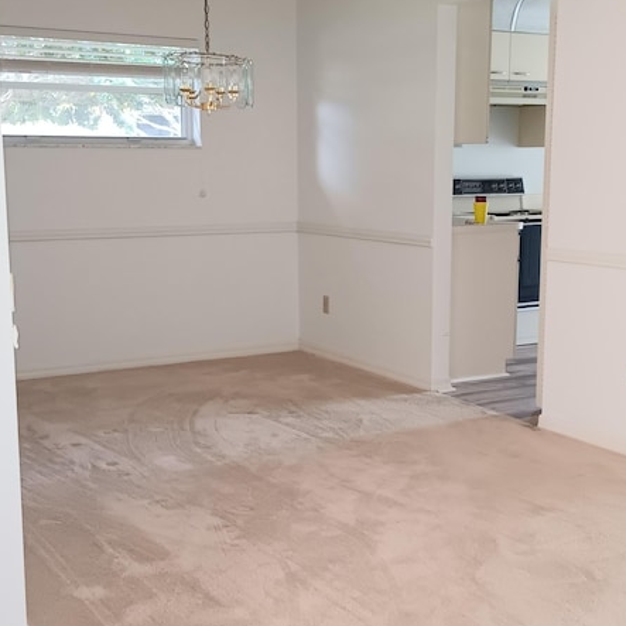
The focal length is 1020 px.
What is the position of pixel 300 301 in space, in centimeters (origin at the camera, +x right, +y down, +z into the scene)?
(-8, -8, 682)

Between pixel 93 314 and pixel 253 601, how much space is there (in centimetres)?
349

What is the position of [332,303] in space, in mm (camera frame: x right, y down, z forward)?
(125, -62, 6446)

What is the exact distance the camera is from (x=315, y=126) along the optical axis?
254 inches

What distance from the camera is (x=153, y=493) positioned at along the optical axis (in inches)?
154

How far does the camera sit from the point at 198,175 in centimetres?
637

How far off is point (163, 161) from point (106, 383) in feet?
4.66

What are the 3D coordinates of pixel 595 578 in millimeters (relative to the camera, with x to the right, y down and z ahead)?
(856, 804, 3066)

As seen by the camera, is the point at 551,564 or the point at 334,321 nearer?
the point at 551,564

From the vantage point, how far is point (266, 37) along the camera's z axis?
645cm

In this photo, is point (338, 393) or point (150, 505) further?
point (338, 393)

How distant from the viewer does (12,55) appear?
580 cm

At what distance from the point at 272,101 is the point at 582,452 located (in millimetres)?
3269

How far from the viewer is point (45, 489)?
13.0 feet

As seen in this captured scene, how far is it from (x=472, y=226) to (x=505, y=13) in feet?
6.09

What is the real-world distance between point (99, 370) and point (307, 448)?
6.91 feet

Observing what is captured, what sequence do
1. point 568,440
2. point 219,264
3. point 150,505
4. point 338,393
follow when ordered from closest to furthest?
point 150,505
point 568,440
point 338,393
point 219,264

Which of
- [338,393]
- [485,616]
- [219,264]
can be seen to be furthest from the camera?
[219,264]

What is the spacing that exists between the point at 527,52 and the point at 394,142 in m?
1.69

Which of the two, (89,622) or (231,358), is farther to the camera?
(231,358)

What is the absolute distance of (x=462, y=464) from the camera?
13.9ft

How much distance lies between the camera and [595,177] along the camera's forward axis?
14.4 ft

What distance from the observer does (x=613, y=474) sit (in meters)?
4.07
